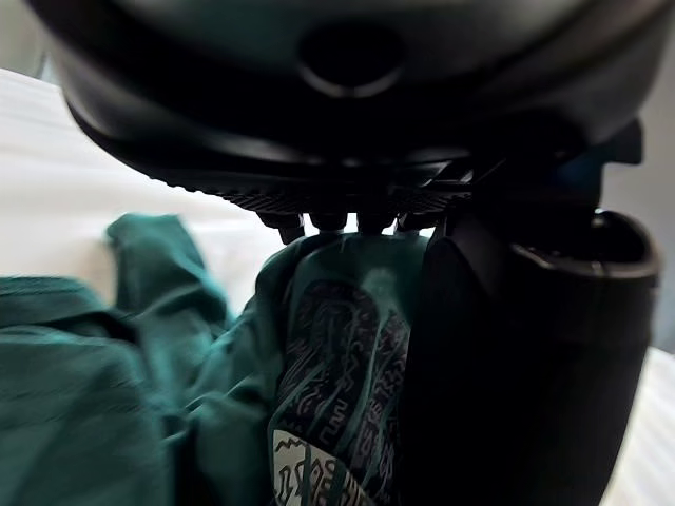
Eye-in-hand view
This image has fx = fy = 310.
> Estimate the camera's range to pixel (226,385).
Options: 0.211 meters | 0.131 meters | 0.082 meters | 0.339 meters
0.131 meters
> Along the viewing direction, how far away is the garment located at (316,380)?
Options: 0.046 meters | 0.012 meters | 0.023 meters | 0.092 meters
0.092 meters
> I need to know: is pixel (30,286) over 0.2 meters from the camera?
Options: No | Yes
No
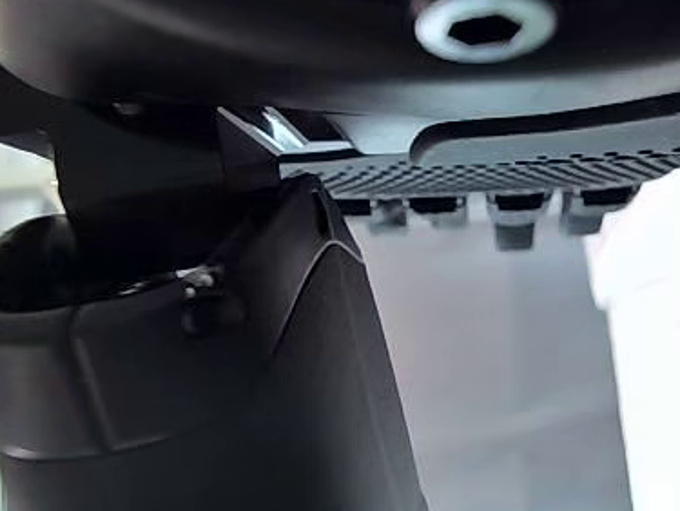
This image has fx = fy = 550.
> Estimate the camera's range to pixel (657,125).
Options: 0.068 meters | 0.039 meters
0.068 meters
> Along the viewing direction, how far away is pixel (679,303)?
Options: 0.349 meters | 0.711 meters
0.711 meters
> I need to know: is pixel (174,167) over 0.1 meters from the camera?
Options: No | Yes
No
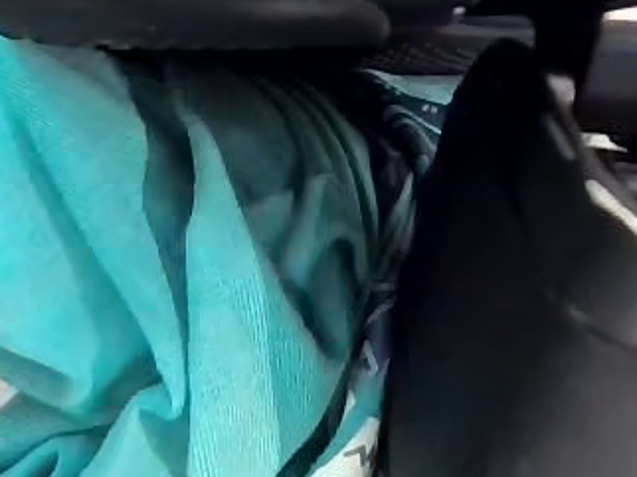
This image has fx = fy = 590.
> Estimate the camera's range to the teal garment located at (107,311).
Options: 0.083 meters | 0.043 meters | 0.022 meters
0.083 meters
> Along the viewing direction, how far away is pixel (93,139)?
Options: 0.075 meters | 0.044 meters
0.075 meters
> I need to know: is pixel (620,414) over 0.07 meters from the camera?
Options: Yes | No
No
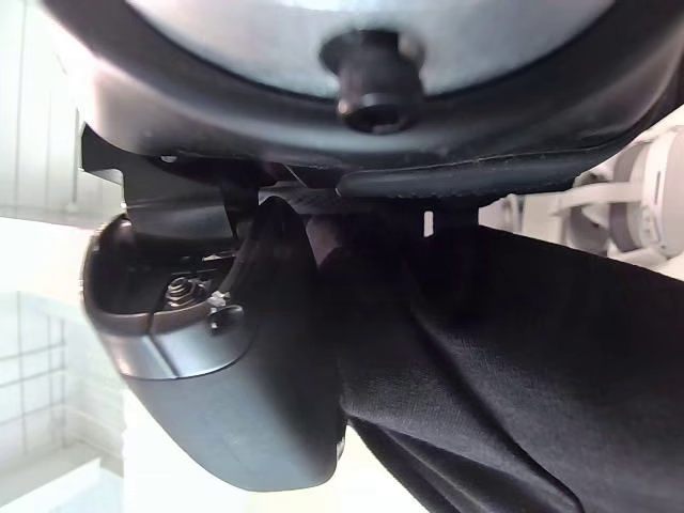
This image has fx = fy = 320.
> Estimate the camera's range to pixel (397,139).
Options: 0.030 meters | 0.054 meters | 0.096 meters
0.054 meters
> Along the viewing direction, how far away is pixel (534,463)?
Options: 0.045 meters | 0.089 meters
0.089 meters
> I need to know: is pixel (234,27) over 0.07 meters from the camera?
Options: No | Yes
No
